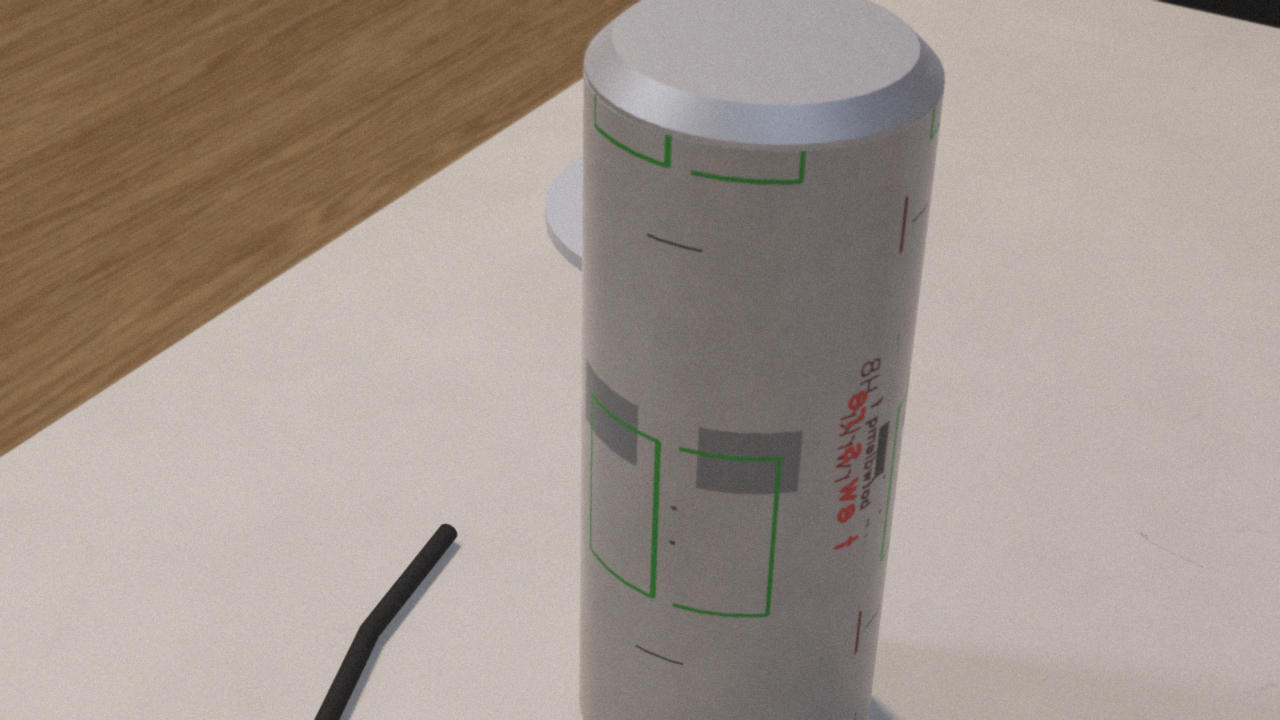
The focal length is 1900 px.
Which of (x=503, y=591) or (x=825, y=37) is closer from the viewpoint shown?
(x=825, y=37)

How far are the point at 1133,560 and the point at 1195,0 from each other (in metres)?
0.492

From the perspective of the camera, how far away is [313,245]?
1.870 metres

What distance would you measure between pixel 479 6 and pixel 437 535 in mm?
2062

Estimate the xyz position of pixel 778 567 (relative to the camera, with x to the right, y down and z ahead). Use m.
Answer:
(0.022, 0.033, 0.298)

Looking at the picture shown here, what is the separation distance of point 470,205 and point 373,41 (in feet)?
5.998

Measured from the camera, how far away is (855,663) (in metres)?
0.321

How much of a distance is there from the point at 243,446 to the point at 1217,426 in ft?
0.719

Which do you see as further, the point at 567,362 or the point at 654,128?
the point at 567,362

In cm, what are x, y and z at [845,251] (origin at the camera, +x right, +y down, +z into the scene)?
(2.9, -1.5, 26.9)

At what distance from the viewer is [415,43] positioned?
7.494 feet

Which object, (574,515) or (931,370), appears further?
(931,370)

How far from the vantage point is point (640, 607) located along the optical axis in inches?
12.15

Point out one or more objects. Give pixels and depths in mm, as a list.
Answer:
- can (746, 350): 275 mm

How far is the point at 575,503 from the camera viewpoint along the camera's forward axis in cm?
40.2

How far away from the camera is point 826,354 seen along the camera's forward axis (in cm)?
27.7

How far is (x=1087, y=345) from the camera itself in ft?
1.508

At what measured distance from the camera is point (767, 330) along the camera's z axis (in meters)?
0.273
